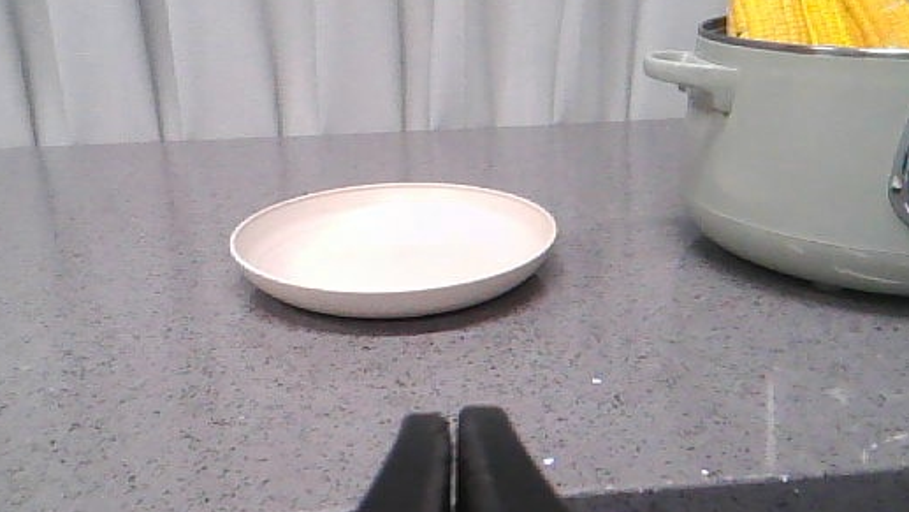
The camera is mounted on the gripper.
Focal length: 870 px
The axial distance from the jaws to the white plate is 0.425m.
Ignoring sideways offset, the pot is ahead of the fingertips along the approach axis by 0.316m.
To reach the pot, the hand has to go right.
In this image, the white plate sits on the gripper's left.
